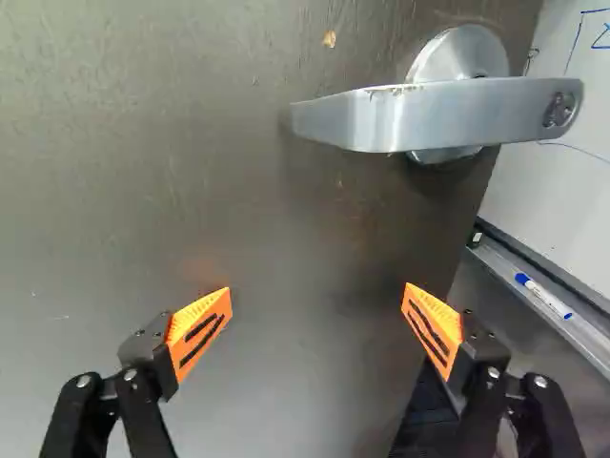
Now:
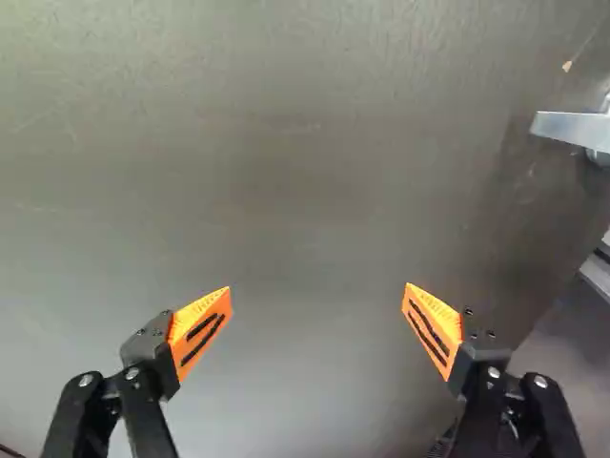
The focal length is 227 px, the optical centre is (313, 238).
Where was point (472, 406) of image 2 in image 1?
on the gripper
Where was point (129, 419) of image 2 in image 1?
on the gripper
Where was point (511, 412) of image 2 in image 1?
on the gripper
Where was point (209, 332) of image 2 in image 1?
on the gripper
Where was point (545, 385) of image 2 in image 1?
on the gripper
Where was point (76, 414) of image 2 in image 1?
on the gripper
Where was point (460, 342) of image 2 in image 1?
on the gripper
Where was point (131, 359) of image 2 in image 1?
on the gripper
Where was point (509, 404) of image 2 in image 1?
on the gripper
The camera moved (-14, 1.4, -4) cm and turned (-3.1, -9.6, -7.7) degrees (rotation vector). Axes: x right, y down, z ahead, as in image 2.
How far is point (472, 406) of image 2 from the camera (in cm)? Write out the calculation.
Match in image 1: it moves with the camera, so can't triangulate
Depth by eye ≈ 8.6 cm
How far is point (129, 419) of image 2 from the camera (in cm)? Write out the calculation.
Match in image 1: it moves with the camera, so can't triangulate
Depth by eye ≈ 8.1 cm
